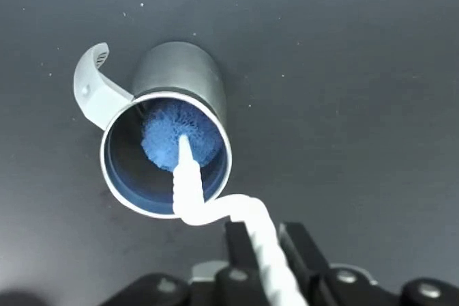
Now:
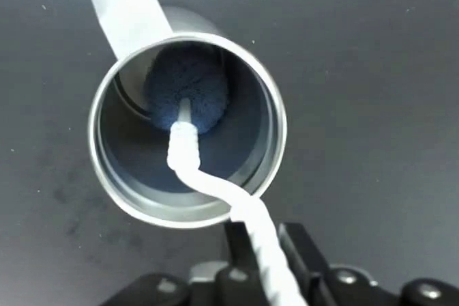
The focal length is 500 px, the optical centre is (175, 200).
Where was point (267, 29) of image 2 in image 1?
[296, 70]
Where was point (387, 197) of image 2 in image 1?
[364, 224]
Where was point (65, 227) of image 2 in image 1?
[100, 189]
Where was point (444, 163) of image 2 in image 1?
[417, 207]
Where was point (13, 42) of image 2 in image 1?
[94, 37]
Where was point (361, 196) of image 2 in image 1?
[343, 218]
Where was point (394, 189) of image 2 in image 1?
[371, 219]
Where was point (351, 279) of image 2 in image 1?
on the gripper
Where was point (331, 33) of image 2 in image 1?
[347, 83]
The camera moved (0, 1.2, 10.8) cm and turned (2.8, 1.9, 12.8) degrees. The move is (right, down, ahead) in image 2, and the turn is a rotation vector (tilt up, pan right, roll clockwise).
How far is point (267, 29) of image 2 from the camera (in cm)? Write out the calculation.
In image 1: (296, 70)
Lens distortion: small
With the camera's turn undone = (296, 70) rotated by (-2.8, -1.9, -12.8) degrees = (249, 75)
Disparity in y = 75 − 29 = 46 px
Pixels from centre = 75 − 200 = -125 px
Depth = (focal length × move down − pixels from centre × move ahead) / disparity = (500 × 1.2 − (-125) × 10.8) / 46 = (600 − (-1350)) / 46 = 1950 / 46 = 42.4 cm
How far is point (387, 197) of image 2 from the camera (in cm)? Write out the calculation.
In image 1: (364, 224)
Lens distortion: small
With the camera's turn undone = (364, 224) rotated by (-2.8, -1.9, -12.8) degrees = (349, 208)
Disparity in x = 349 − 387 = -38 px
Pixels from centre = 349 − 175 = 174 px
Depth = (focal length × move right − pixels from centre × move ahead) / disparity = (500 × 0 − 174 × 10.8) / (-38) = (0 − 1879.2) / (-38) = -1879.2 / (-38) = 49.5 cm
